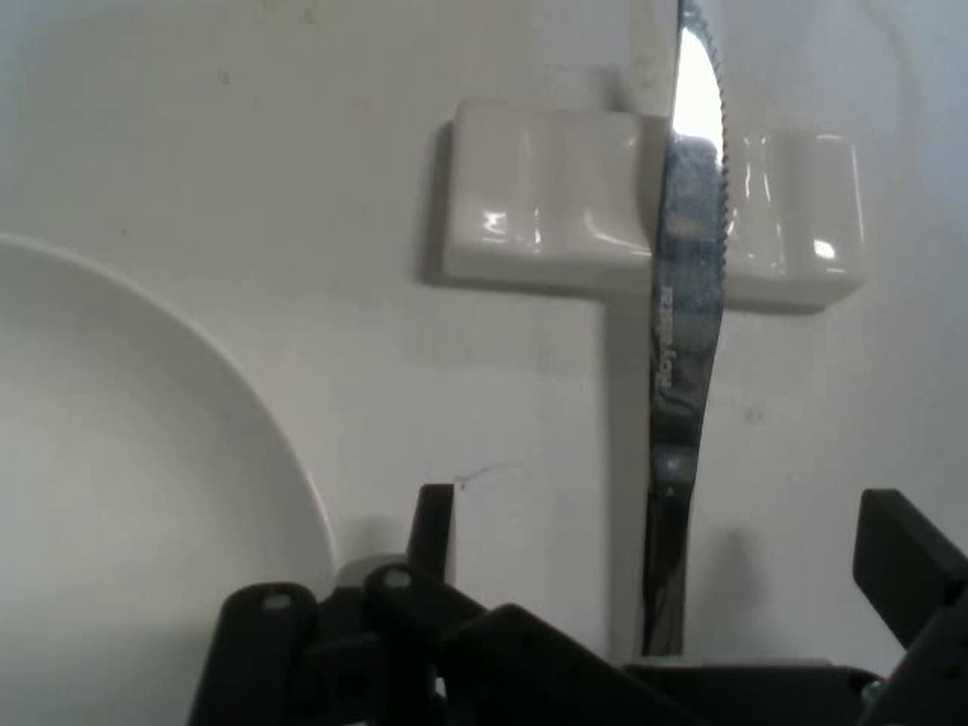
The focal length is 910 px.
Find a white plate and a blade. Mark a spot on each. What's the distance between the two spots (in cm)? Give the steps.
White plate: pixel (156, 492), depth ≈ 21.3 cm
Blade: pixel (690, 241), depth ≈ 22.5 cm
Difference in the image plane ≈ 14.0 cm
Depth difference = 22.5 - 21.3 = 1.2 cm
Straight-line distance = √(difference in the image plane² + depth difference²) = √(14.0² + 1.2²) = 14.1 cm
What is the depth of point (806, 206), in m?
0.232
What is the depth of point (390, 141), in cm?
24.2
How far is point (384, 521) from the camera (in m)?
0.226
